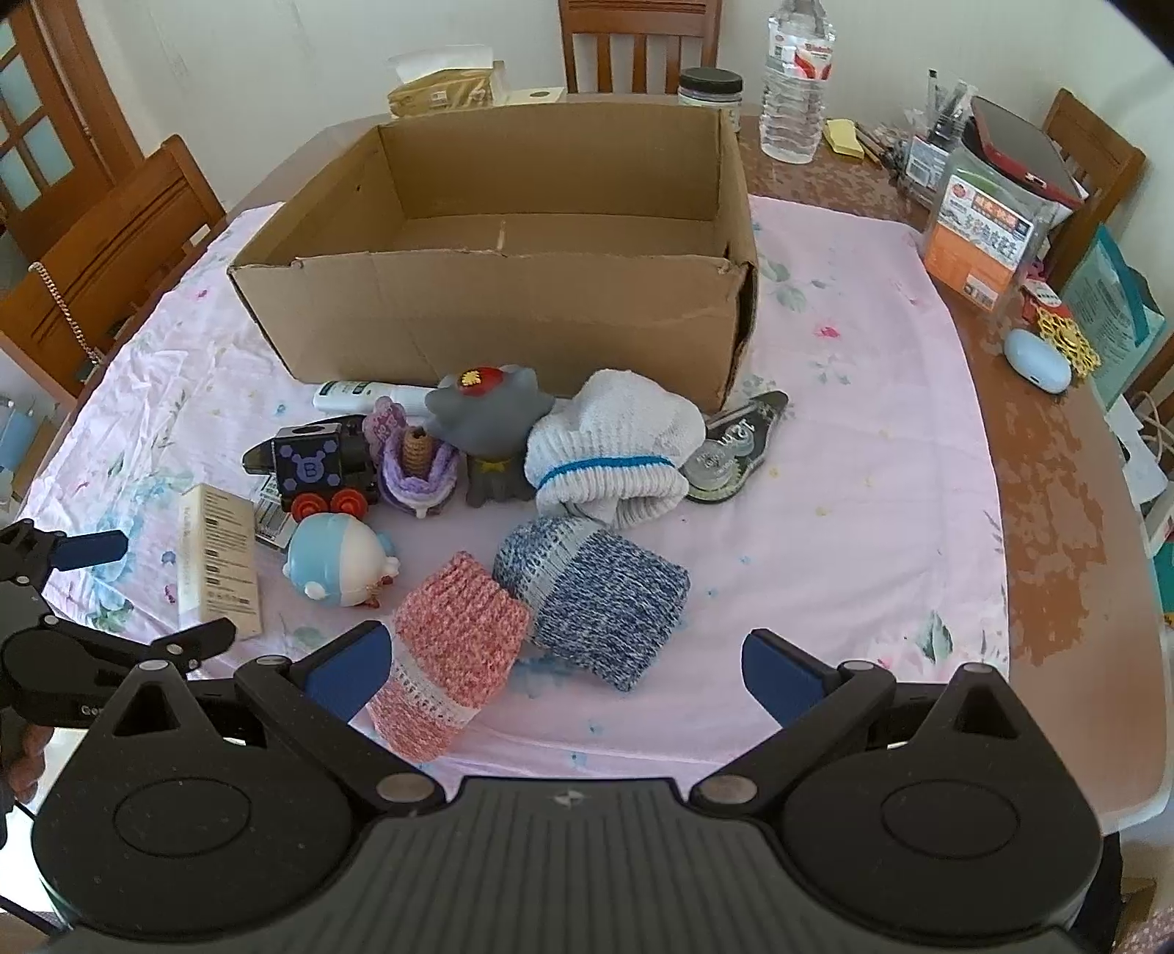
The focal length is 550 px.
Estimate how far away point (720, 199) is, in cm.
36.3
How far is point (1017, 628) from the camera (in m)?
0.217
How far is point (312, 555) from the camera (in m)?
0.231
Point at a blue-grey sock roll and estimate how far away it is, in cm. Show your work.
Position in the image: (605, 601)
Endpoints: (552, 652), (616, 534)
Apparent size = √((616 - 552)² + (652 - 534)²) = 134 px
Actual size ≈ 5.6 cm
Distance = focal length × actual size / apparent size = 550 × 5.6 / 134 = 23.0 cm
